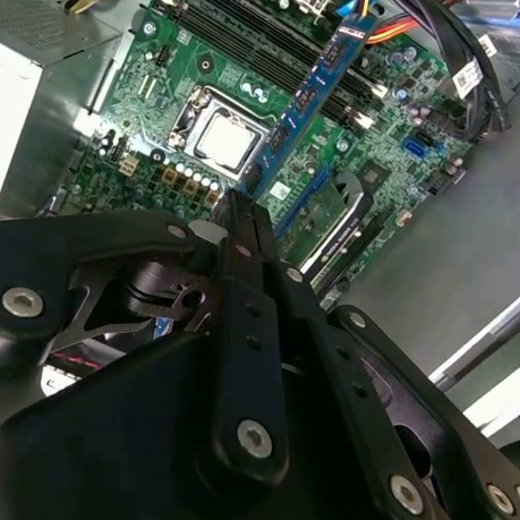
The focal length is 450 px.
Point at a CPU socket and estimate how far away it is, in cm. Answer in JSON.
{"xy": [218, 131], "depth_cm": 32.3}
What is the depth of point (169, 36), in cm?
29.9
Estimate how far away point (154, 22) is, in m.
0.294
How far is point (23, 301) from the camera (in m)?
0.074
